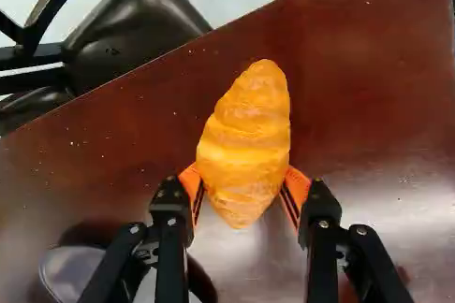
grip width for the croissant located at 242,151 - 6.0 centimetres
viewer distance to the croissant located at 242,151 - 13.9 centimetres
